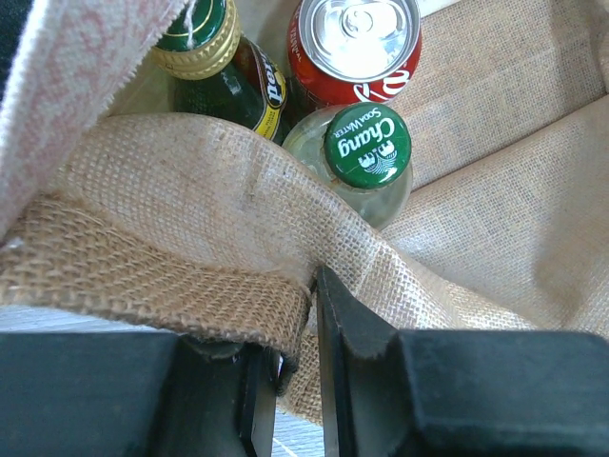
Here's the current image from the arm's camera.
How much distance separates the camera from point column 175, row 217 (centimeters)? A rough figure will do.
That's 13cm.
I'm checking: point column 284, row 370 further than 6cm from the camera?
Yes.
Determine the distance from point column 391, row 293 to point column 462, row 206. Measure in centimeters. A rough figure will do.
15cm or so.
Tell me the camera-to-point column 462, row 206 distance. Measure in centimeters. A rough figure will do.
The camera is 27cm from point column 462, row 206.
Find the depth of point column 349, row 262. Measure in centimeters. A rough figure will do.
I'd say 15cm.
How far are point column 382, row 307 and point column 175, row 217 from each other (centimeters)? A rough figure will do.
That's roughly 8cm.
